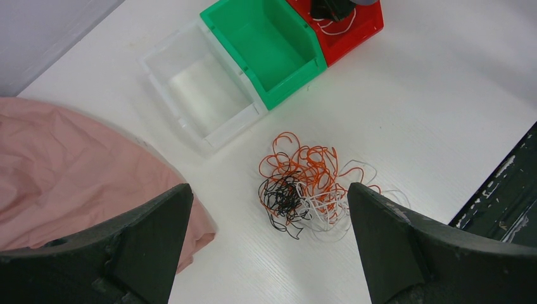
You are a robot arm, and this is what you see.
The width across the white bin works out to 5 inches.
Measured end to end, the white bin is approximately 7 inches.
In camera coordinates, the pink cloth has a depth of 17 inches.
